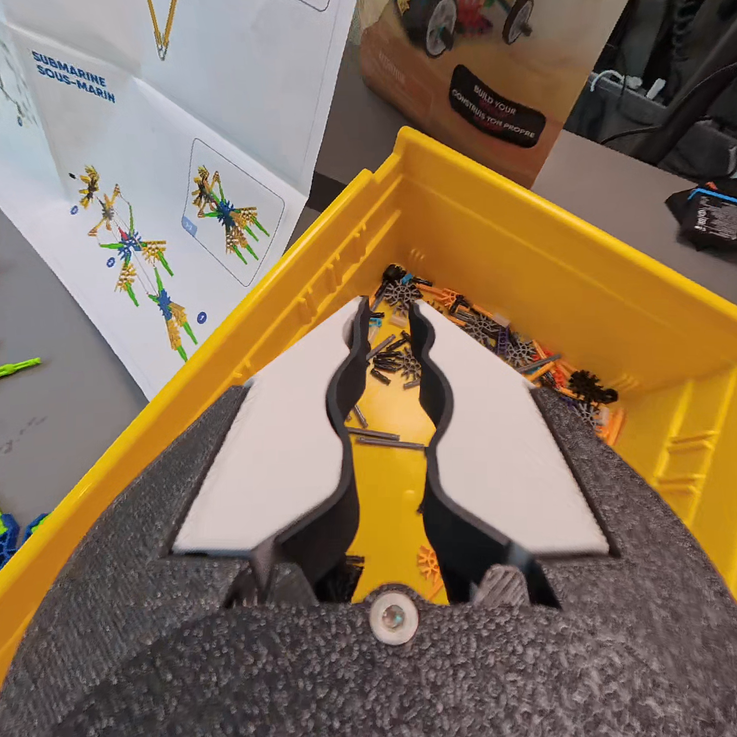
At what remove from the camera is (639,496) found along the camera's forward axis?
0.07 m

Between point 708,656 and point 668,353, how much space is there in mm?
213

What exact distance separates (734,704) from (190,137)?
0.27 meters

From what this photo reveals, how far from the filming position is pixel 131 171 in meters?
0.26

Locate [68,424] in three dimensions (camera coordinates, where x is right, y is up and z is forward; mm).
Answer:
(-173, -30, 260)

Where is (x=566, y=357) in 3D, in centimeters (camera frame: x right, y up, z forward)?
(13.4, 0.9, 27.1)

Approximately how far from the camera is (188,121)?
0.708 feet

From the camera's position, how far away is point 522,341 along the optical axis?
27.5cm

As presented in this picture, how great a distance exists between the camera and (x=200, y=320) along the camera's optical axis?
242 mm

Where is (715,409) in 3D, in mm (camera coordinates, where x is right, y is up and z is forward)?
(171, -18, 196)

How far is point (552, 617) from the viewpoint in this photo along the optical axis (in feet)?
0.17

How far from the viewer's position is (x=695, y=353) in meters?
0.21

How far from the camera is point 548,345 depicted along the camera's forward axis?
0.27m

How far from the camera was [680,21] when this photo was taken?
1.14 m

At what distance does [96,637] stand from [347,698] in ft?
0.11
